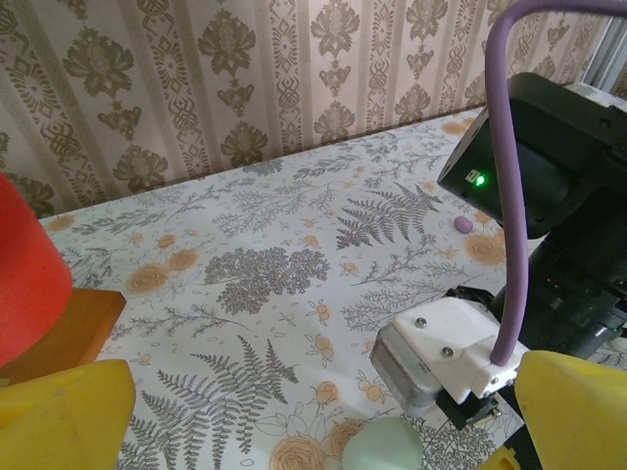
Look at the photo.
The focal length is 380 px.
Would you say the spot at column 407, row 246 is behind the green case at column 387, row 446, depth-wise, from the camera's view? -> yes
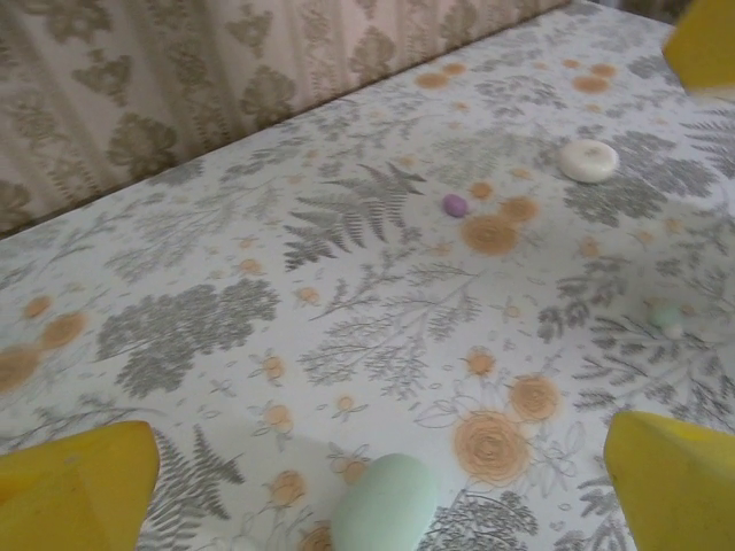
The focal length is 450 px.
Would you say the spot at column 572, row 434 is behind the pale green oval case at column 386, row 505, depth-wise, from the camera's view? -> yes
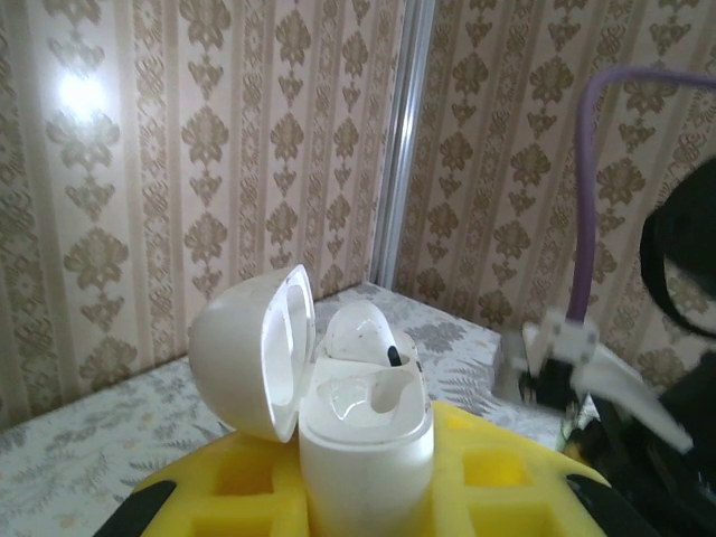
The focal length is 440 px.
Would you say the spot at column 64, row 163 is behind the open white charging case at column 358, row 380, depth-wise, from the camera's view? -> yes
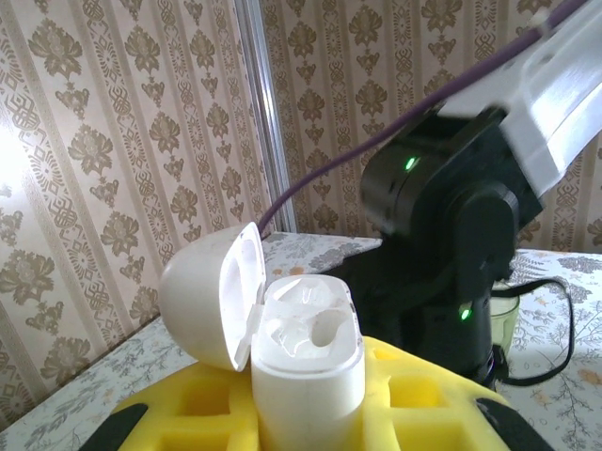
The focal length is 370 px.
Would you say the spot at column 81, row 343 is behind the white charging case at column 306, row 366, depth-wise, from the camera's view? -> yes
